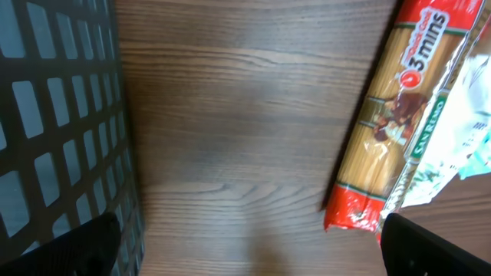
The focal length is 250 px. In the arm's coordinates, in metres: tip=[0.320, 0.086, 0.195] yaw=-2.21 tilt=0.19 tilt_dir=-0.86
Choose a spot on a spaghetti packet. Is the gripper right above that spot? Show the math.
Spaghetti packet: at (439, 25)
Spot straight below the gripper: (238, 119)
Gap right in the image ≈ 0.188 m
Gap up in the image ≈ 0.100 m
Image right, in the arm's axes = (cos(yaw), sin(yaw)) = (cos(-2.21), sin(-2.21)) = (-0.597, -0.803)
Image up, in the arm's axes = (-sin(yaw), cos(yaw)) = (0.803, -0.597)
Move = gap right · image right + gap up · image up = 0.188 · (-0.597, -0.803) + 0.100 · (0.803, -0.597) = (-0.032, -0.211) m
Goal = tip + move = (0.320, 0.086) + (-0.032, -0.211) = (0.288, -0.125) m
Distance to move = √((-0.032)² + (-0.211)²) = 0.213 m
Lined up (within 0.02 m)? 0.213 ≥ 0.02, so no
